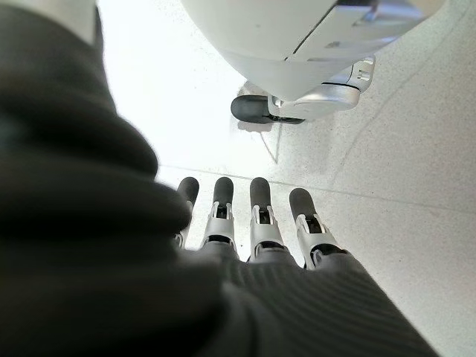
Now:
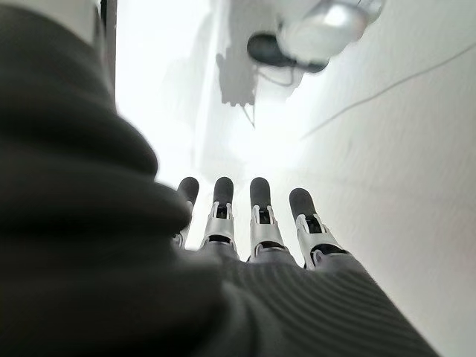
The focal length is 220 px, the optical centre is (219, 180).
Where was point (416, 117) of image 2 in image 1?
[304, 128]
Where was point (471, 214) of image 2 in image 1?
[376, 220]
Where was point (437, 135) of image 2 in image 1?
[326, 143]
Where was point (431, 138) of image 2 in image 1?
[321, 146]
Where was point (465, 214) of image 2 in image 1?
[370, 220]
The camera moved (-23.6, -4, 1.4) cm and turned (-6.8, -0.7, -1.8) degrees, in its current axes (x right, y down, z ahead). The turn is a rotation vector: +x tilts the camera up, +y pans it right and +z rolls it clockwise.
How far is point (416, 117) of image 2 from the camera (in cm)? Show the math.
Same point in image 1: (304, 128)
Lens distortion: small
With the camera's turn undone = (304, 128) rotated by (6.8, 0.7, 1.8) degrees = (312, 102)
Disparity in x = 312 - 416 = -104 px
Pixels from centre = 312 - 219 = 93 px
Depth = (focal length · move right - pixels from centre · move ahead) / disparity = (220 · (-23.6) - 93 · 1.4) / (-104) = (-5192 - 130.2) / (-104) = -5322.2 / (-104) = 51.2 cm
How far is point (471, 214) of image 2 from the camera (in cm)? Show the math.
Same point in image 1: (376, 220)
Lens distortion: too large to triangulate
Depth by eye ≈ 53.3 cm
